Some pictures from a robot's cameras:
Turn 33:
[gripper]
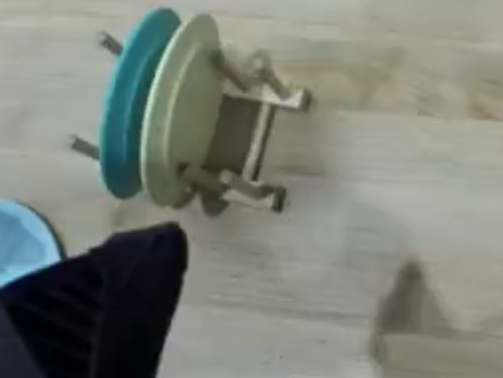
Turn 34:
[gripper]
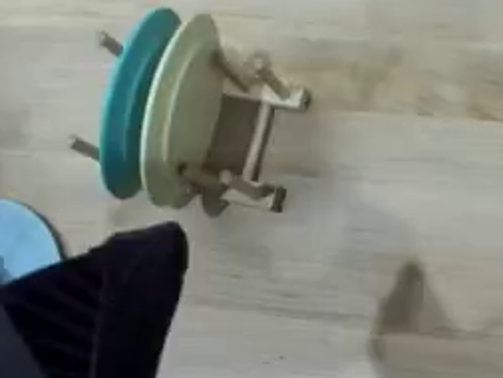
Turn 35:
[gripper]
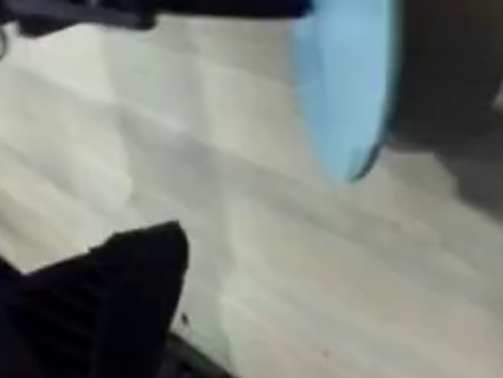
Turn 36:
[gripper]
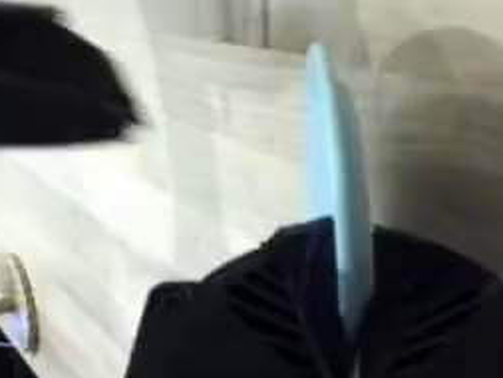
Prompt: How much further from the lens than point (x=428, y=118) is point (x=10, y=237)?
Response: 531 millimeters.

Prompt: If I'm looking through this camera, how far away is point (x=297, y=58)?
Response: 302 millimeters.

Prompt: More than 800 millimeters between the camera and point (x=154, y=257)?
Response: No.

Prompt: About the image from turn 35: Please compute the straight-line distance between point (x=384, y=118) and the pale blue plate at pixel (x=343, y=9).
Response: 54 millimeters.

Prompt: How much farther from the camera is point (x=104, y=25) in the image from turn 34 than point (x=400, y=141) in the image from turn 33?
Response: 83 millimeters.

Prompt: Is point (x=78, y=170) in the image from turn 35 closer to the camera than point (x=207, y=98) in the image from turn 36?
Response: No.

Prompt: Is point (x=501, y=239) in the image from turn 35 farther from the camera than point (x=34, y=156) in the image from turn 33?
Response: No.

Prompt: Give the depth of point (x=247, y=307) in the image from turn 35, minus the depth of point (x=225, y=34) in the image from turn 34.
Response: -100 millimeters.

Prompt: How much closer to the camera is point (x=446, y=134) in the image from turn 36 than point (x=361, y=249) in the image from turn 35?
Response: 80 millimeters.

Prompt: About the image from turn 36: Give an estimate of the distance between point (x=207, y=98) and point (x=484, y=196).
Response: 183 millimeters.

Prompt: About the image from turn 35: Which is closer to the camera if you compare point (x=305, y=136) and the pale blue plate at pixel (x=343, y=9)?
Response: The pale blue plate at pixel (x=343, y=9).

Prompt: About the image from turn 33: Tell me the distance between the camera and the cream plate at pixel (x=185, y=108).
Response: 412 millimeters.

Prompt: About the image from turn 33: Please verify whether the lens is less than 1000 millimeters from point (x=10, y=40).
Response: Yes.

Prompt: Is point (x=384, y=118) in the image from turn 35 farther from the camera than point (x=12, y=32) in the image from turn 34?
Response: No.

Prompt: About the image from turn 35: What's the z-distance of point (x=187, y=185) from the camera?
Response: 424 millimeters.

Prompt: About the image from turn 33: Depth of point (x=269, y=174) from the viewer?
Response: 482 millimeters.

